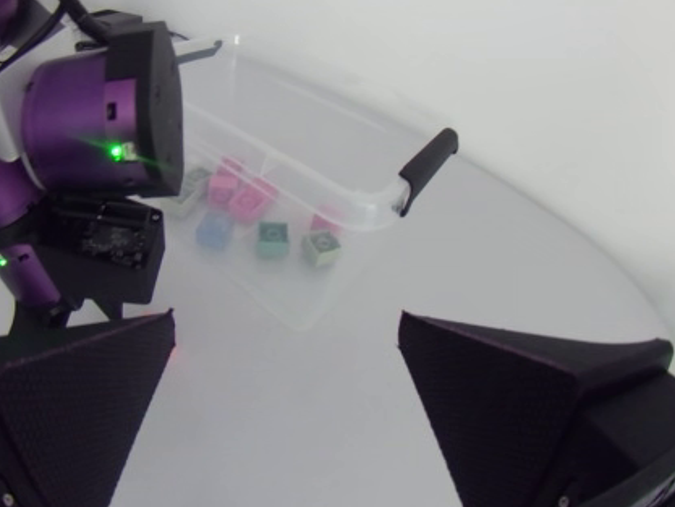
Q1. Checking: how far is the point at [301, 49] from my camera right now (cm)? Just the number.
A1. 69.6

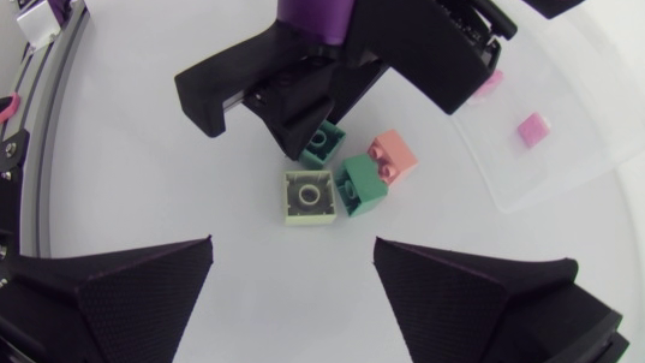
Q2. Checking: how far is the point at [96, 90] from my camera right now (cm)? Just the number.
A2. 20.1

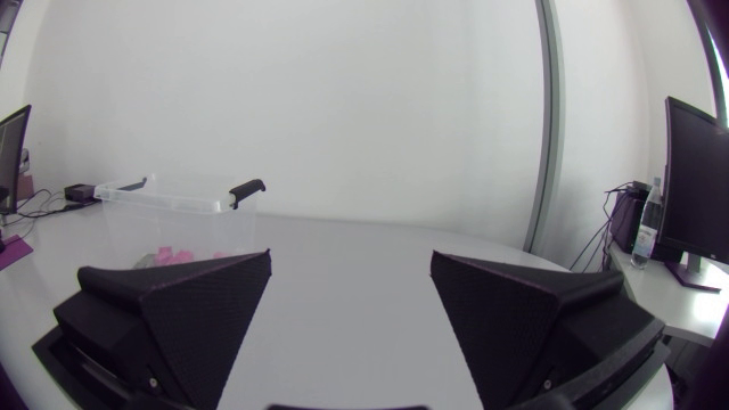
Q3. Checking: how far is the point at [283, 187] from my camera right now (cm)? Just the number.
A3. 78.8

